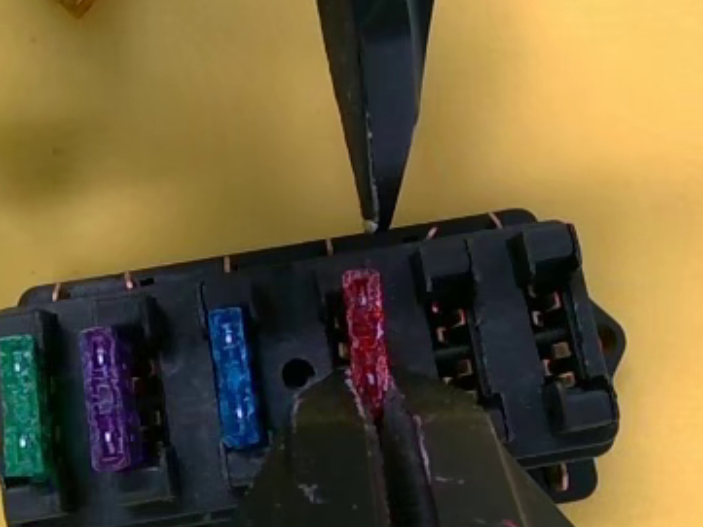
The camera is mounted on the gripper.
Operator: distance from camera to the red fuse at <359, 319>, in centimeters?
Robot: 10.7 centimeters.
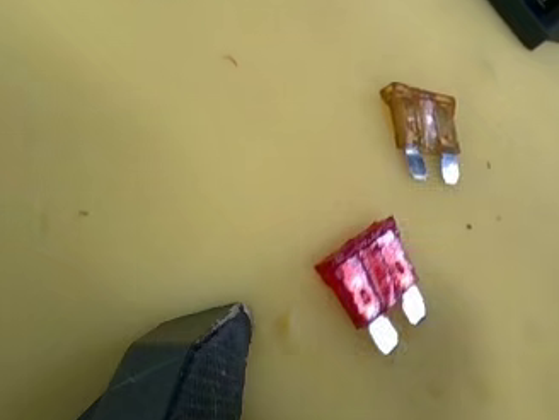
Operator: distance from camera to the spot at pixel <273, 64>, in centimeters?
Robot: 12.2 centimeters.
